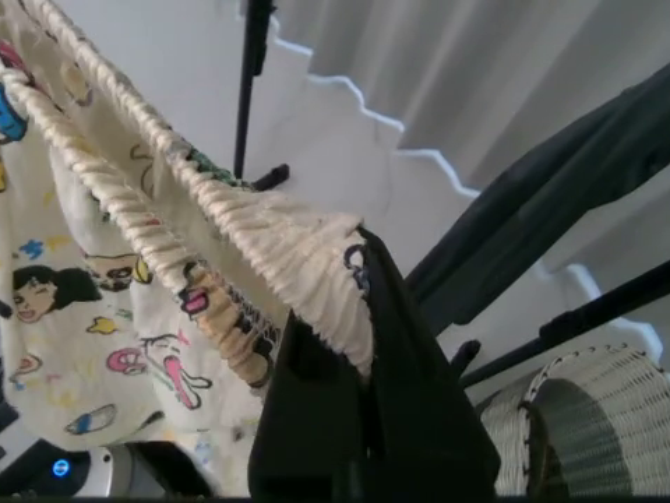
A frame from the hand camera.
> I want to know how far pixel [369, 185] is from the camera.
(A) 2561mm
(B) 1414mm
(B) 1414mm
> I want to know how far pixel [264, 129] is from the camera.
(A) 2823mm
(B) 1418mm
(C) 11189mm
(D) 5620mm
(B) 1418mm
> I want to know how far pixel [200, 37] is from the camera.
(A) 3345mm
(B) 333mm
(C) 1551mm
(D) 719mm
(C) 1551mm
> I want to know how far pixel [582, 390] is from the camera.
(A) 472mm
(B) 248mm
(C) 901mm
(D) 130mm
(C) 901mm
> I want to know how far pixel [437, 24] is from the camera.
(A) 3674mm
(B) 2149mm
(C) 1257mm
(C) 1257mm
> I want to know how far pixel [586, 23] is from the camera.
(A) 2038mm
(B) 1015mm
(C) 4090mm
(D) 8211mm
(B) 1015mm
